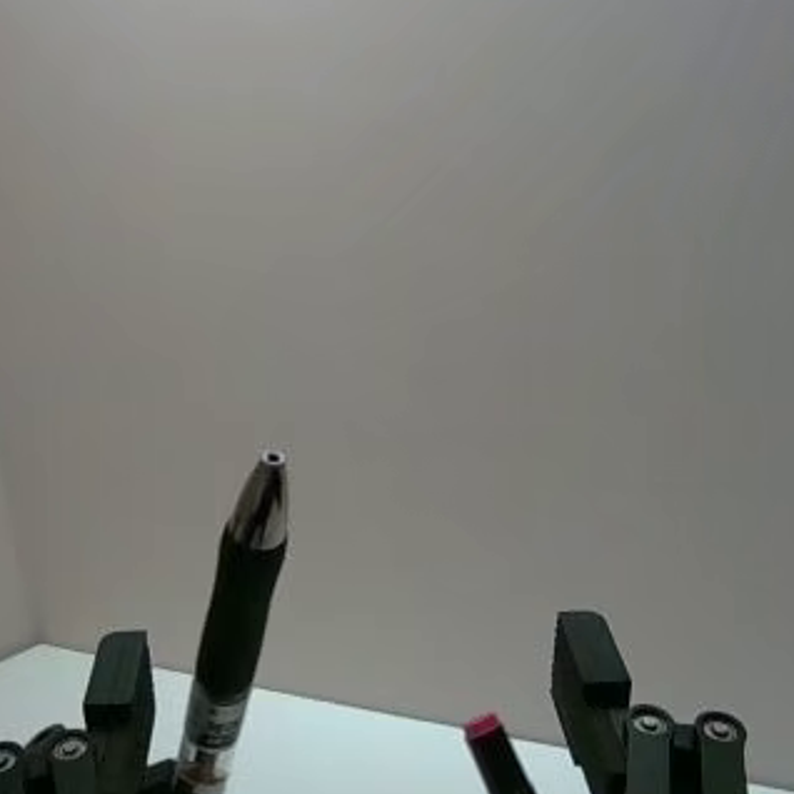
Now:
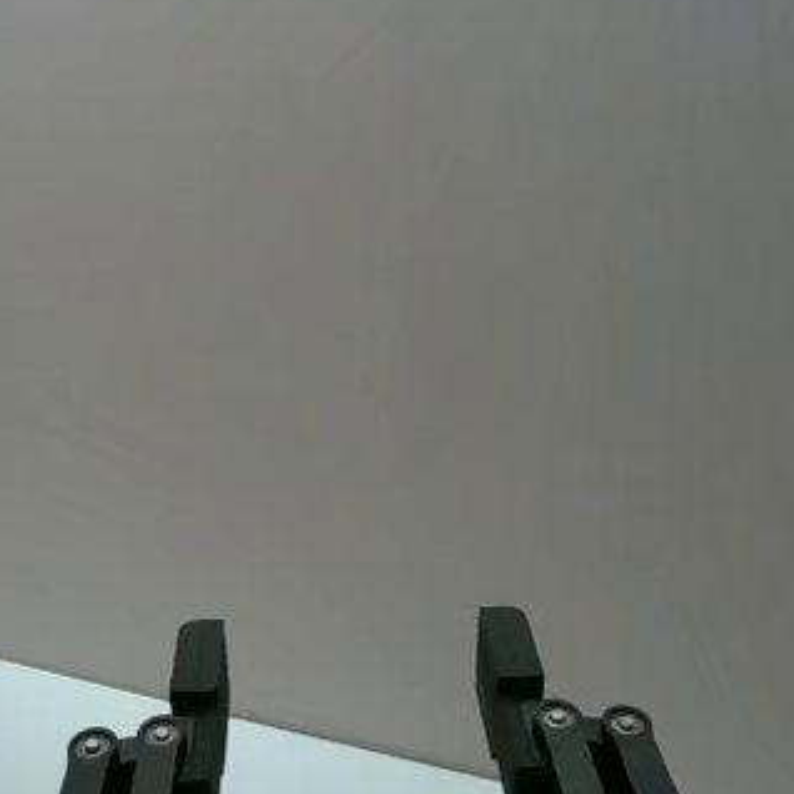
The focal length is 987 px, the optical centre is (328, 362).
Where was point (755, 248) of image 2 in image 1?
out of view
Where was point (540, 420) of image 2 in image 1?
[732, 464]
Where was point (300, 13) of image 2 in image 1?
[499, 169]
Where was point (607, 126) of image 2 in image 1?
[751, 223]
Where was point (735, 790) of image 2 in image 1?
out of view
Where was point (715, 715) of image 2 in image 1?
out of view
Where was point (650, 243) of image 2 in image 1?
out of view
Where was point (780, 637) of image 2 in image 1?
out of view
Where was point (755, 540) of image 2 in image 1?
out of view
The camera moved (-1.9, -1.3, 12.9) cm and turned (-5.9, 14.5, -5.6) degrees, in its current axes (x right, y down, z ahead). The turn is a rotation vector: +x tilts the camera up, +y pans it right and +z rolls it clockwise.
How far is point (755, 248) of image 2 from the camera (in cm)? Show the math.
Match in image 1: out of view, so can't triangulate
Estimated depth: about 37.1 cm
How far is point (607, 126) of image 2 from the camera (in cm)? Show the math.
Match in image 1: (751, 223)
Lens distortion: small
Without the rotation = (751, 223) rotated by (5.9, -14.5, 5.6) degrees = (499, 159)
Disparity in x = 499 - 607 = -108 px
Pixels from centre = 499 - 328 = 171 px
Depth = (focal length * move right - pixels from centre * move ahead) / disparity = (987 * (-1.9) - 171 * 12.9) / (-108) = (-1875.3 - 2205.9) / (-108) = -4081.2 / (-108) = 37.8 cm
